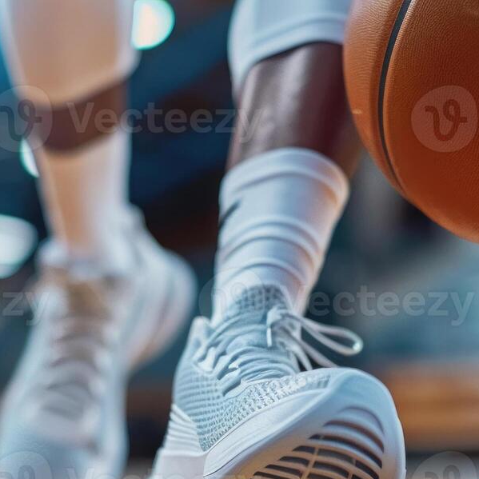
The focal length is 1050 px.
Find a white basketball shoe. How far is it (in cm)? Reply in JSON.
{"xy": [82, 377], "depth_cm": 90.3}
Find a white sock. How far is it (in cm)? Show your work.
Position in the image: (277, 224)
Edge pixels: (217, 315), (312, 151)
Size in pixels = √((312 − 217)² + (315 − 151)²) = 190 px
True size ≈ 12.0 cm
Depth = focal length × true size / size in pixels = 1050 × 12.0 / 190 = 66.3 cm
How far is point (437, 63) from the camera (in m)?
0.569
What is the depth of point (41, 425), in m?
0.881
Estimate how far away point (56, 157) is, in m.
0.935
